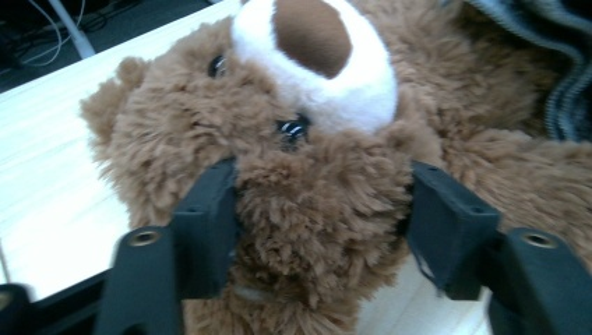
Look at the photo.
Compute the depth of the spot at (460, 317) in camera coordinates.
139 millimetres
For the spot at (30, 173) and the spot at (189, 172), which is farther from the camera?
the spot at (30, 173)
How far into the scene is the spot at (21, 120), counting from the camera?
250 millimetres
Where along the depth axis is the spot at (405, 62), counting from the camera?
131 millimetres
